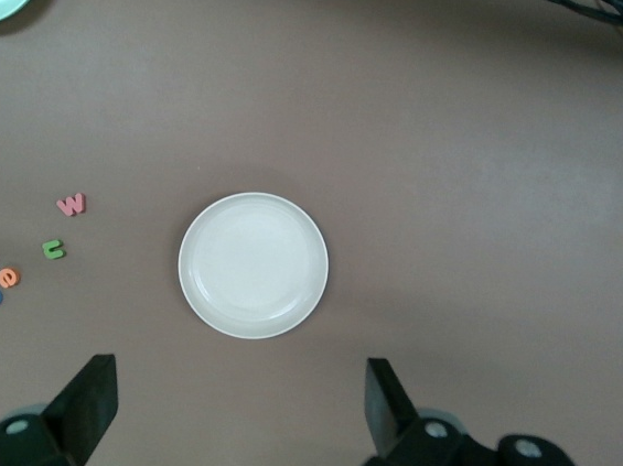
Distance from the fingertips to the plate at (254, 259): 42.0 cm.
